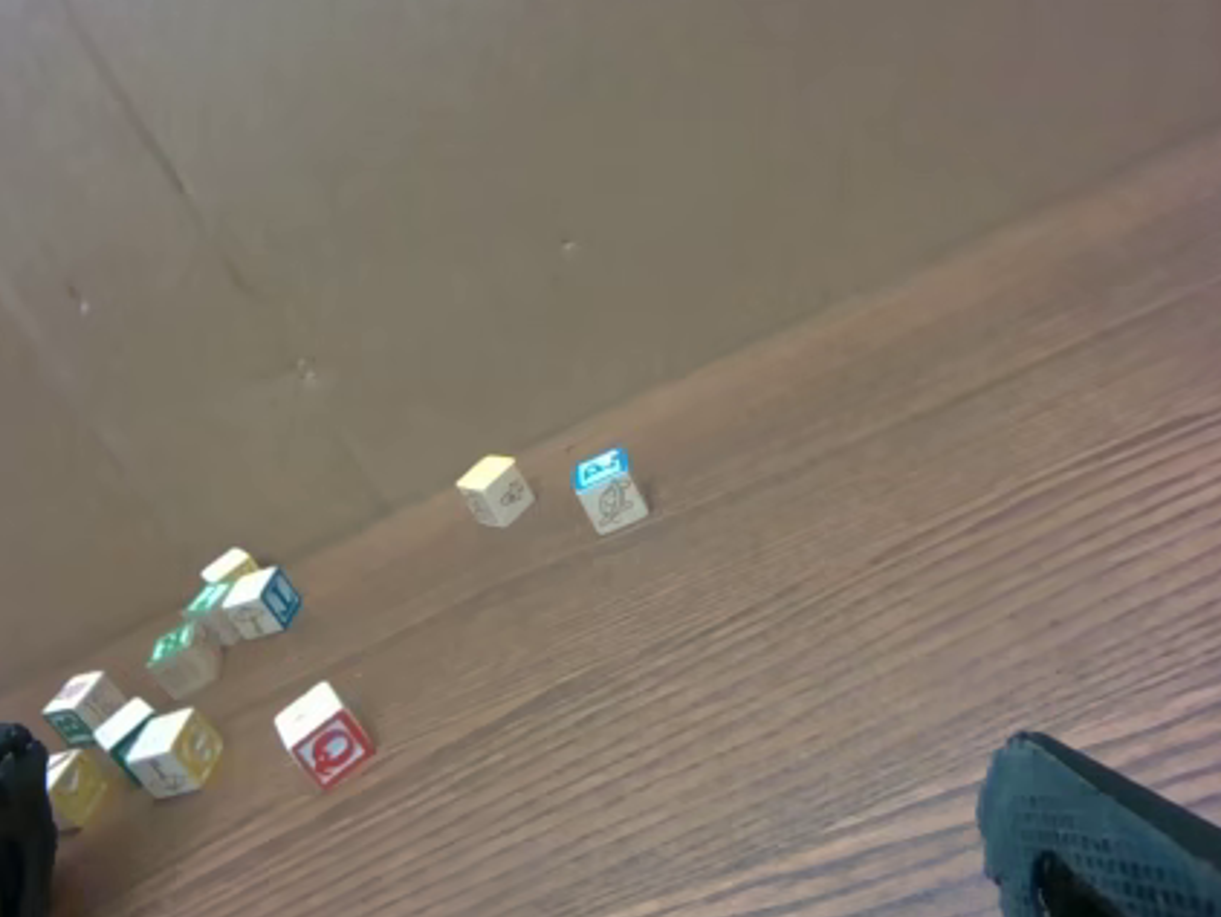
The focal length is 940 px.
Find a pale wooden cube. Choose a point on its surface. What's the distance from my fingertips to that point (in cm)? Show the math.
Where the fingertips would meet: at (537, 777), depth: about 9.5 cm
Pale wooden cube: at (177, 750), depth: about 46.8 cm
Ahead = object depth - fingertip depth = 46.8 - 9.5 = 37.3 cm
Right of the fingertips: about -18.0 cm
Down from the fingertips: about 12.4 cm
Total distance = sqrt(ahead^2 + right^2 + down^2) = sqrt(37.3^2 + (-18.0)^2 + 12.4^2) = 43.2 cm
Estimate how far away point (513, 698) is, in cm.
41.9
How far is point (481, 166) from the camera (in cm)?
57.3
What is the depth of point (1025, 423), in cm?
41.5
